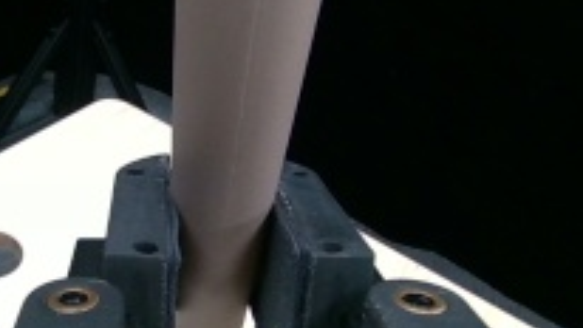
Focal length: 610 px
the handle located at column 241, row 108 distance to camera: 8.1 cm
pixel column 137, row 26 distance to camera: 145.5 cm
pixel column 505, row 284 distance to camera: 135.1 cm
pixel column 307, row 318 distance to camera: 8.4 cm
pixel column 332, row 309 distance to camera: 8.4 cm
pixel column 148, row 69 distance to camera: 149.1 cm
